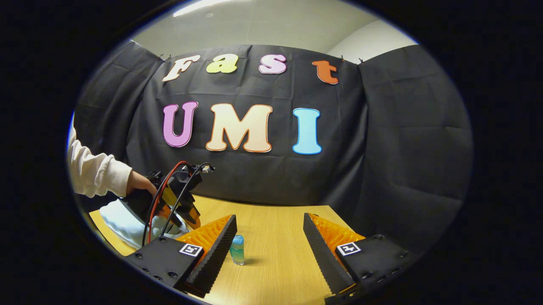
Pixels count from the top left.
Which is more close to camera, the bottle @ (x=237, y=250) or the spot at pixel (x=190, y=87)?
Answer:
The bottle @ (x=237, y=250)
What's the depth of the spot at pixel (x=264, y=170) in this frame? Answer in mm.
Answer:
705 millimeters
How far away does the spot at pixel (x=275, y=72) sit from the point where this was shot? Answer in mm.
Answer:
727 millimeters
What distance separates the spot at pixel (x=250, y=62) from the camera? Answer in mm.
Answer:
710 millimeters
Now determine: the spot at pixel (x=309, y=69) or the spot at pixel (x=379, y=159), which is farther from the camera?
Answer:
The spot at pixel (x=309, y=69)
